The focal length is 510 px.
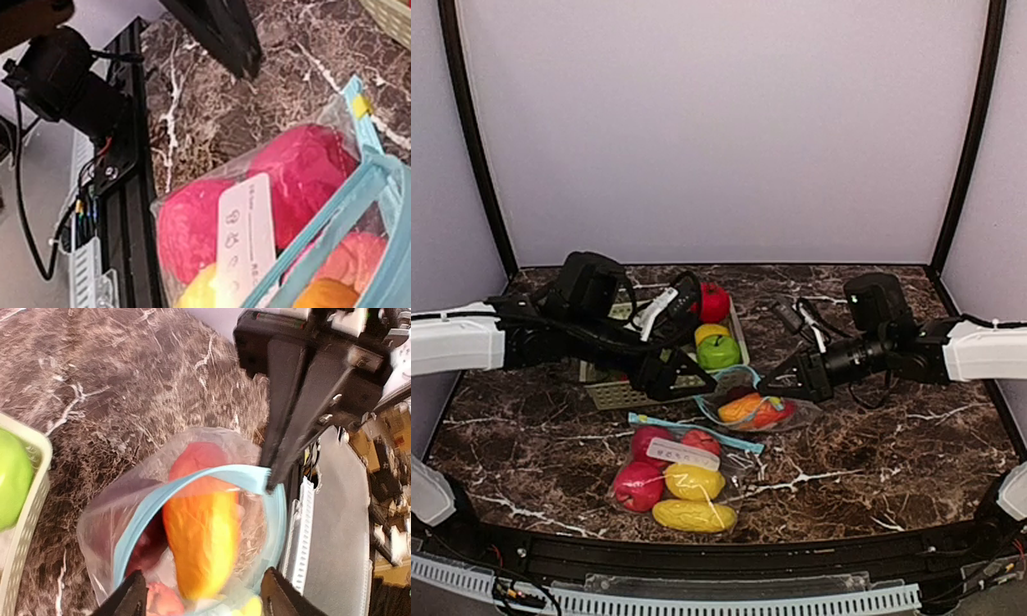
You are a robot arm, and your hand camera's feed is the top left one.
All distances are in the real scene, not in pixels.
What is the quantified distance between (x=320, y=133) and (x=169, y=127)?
25.9cm

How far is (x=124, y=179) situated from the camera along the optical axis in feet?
1.672

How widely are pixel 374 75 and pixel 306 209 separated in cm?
15.0

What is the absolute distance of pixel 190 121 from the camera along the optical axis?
1.602 ft

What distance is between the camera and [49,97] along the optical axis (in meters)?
0.493

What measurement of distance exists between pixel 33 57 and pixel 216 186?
282mm

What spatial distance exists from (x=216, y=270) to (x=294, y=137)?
0.083 metres

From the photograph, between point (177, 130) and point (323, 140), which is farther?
point (177, 130)

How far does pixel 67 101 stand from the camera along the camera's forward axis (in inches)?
20.39

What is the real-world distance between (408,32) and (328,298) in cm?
20.8

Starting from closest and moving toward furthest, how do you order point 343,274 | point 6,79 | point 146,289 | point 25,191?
1. point 343,274
2. point 146,289
3. point 6,79
4. point 25,191

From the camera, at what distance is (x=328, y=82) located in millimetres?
384

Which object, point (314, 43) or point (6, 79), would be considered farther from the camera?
point (6, 79)

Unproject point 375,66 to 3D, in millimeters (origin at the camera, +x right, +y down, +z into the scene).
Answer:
(124, -65, 357)

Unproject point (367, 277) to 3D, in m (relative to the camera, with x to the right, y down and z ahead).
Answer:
(0.072, 0.055, 0.215)

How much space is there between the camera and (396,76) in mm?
336

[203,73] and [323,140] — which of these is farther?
[203,73]

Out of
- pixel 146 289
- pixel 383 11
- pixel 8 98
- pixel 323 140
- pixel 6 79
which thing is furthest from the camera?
pixel 8 98

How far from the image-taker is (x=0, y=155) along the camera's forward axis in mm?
853

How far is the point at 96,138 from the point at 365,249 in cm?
40.2

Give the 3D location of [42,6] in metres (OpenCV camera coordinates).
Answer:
(-0.059, -0.052, 0.173)

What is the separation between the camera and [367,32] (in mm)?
381

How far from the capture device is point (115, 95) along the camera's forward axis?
56.1 cm
